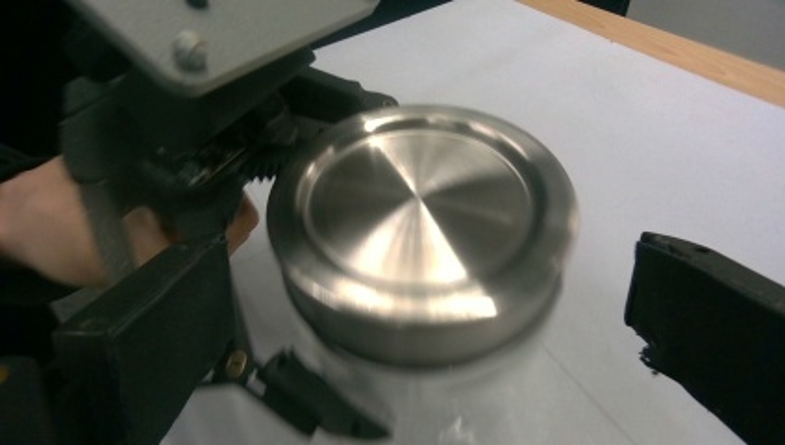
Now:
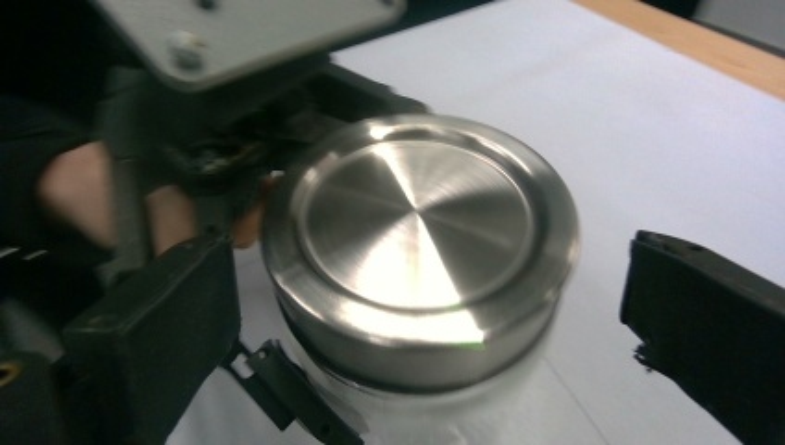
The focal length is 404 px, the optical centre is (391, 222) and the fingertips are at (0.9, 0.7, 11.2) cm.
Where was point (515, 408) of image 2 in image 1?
[524, 392]
